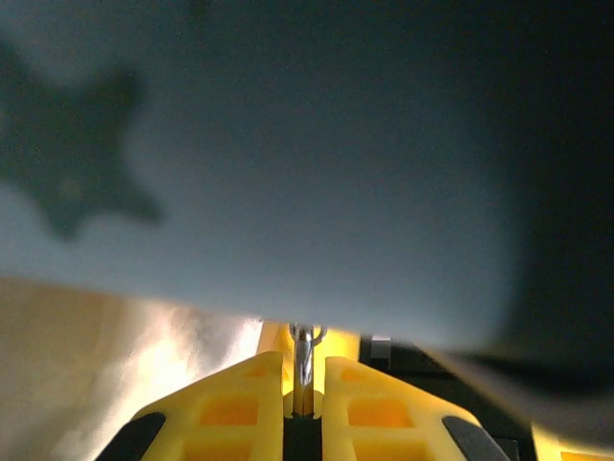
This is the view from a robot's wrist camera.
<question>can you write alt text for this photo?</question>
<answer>a blurry blue-grey surface with a dark star-like shape looms over yellow gripper fingers and a small shiny metal piece.</answer>
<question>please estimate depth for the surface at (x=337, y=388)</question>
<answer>72 mm</answer>
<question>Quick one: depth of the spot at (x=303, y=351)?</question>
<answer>85 mm</answer>
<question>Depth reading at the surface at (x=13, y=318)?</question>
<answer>59 mm</answer>
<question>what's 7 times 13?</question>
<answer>7 times 13 is 91.</answer>
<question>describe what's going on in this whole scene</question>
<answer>a large, out-of-focus blue-grey surface fills most of the view, with a dark star-like shape on its left side. below it, two yellow gripper fingers sit on either side of a narrow shiny metal piece. there's a bright, glossy brownish surface at the lower left, and the right side is mostly dark.</answer>
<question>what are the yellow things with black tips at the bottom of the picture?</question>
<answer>the gripper's fingers</answer>
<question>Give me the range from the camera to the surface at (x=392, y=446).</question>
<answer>58 mm</answer>
